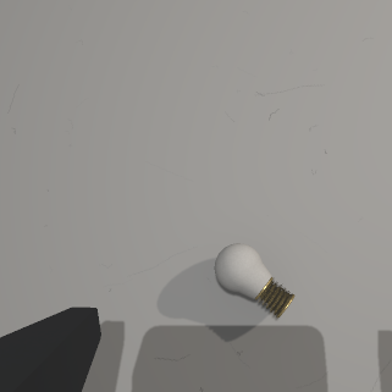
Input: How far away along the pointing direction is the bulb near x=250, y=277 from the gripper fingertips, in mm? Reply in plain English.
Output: The approach depth from the fingertips to the bulb near x=250, y=277 is about 31 millimeters.
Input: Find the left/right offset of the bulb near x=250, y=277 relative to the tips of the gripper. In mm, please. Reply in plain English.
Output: With respect to the gripper tips, the lateral displacement of the bulb near x=250, y=277 is 2 millimeters left.
